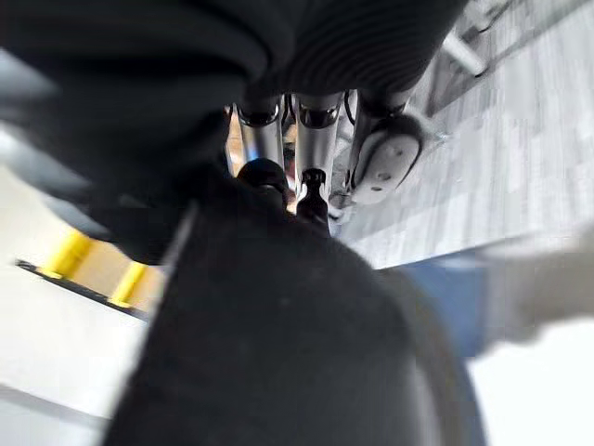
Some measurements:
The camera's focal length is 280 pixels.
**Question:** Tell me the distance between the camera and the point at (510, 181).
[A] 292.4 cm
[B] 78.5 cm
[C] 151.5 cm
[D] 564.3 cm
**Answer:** B

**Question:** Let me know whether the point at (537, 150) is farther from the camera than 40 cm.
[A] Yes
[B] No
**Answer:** A

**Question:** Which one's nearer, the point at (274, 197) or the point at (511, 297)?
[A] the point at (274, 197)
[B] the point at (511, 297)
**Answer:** A

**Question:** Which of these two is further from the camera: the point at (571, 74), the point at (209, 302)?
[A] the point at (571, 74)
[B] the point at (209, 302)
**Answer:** A

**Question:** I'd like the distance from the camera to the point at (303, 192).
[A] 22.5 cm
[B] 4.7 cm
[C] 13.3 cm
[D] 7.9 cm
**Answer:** C

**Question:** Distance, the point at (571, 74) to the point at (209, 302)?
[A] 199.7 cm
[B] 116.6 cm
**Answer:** B

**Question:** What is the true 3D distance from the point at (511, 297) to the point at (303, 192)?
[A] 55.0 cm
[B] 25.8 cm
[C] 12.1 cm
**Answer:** C

